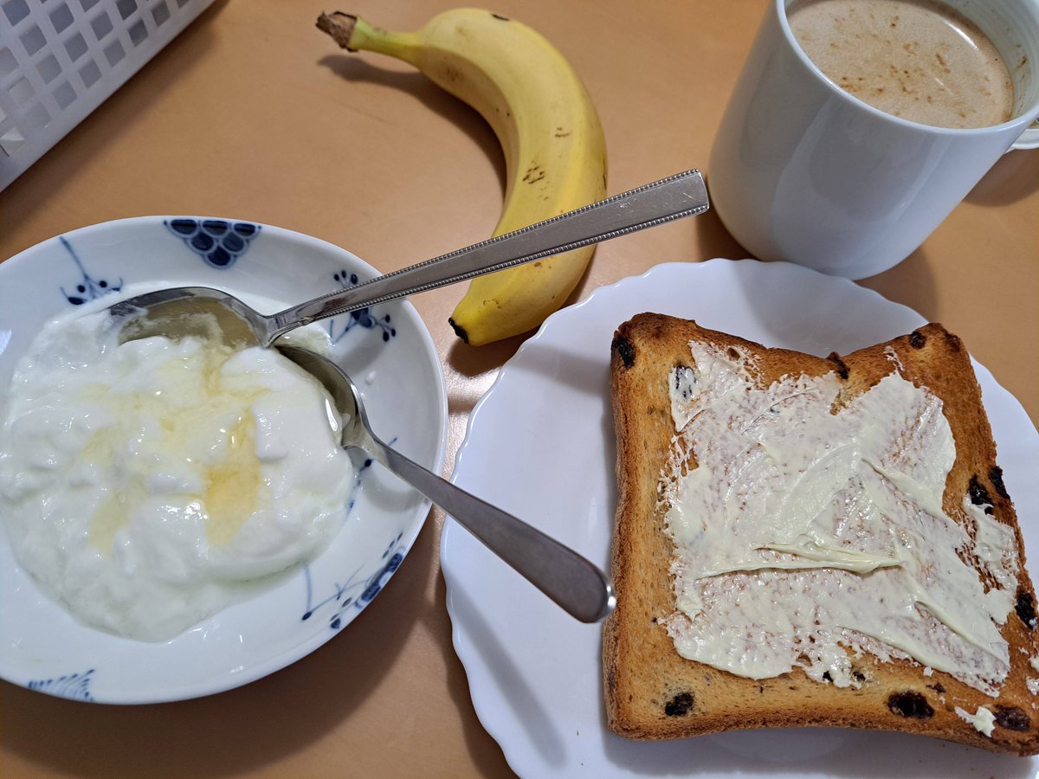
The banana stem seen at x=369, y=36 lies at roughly 34 cm from the camera.
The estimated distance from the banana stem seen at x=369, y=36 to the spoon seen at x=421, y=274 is 12 cm.
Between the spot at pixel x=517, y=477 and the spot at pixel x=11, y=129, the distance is 18 cm.
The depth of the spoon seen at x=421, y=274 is 27 cm.
